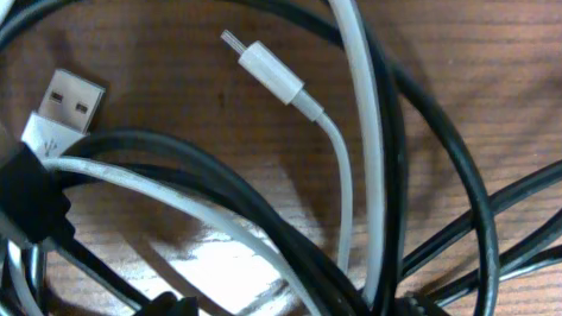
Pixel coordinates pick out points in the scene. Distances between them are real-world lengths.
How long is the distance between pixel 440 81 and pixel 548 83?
0.04m

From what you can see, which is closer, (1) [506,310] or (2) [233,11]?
(2) [233,11]

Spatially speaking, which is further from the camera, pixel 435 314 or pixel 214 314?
pixel 214 314

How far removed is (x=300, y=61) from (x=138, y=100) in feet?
0.14

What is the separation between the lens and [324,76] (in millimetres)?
108

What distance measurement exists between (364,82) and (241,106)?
4.1 centimetres

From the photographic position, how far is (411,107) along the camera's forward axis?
112 millimetres

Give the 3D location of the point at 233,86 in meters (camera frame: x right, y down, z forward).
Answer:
(-0.013, -0.019, 0.106)

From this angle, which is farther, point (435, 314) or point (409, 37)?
point (409, 37)

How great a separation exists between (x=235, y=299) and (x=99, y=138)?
0.06 m

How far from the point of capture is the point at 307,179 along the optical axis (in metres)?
0.11

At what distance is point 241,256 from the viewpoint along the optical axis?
0.382 feet

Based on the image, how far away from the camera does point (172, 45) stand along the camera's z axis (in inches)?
4.02

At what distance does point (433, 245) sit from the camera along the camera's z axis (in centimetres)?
11.6

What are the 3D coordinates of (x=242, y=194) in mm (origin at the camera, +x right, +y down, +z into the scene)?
(-8, 8, 84)

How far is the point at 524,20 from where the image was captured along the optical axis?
111mm

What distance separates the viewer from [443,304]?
0.12 metres
